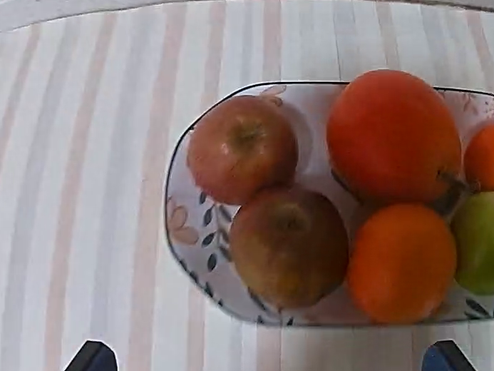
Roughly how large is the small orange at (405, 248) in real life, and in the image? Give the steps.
Real span ≈ 6.2 cm
Endpoints: (389, 323), (416, 204)
Span in pixels = √((416 − 389)² + (323 − 204)²) = 122 px
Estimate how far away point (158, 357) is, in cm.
25.9
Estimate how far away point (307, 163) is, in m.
0.283
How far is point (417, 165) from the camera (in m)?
0.213
